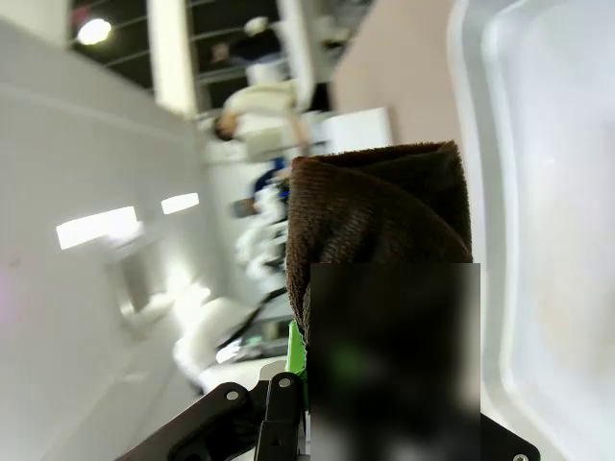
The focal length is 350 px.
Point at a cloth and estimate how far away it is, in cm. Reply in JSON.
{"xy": [383, 220], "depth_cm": 12.1}
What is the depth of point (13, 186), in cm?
152.3
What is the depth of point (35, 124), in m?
1.721
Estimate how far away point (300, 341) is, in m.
0.127
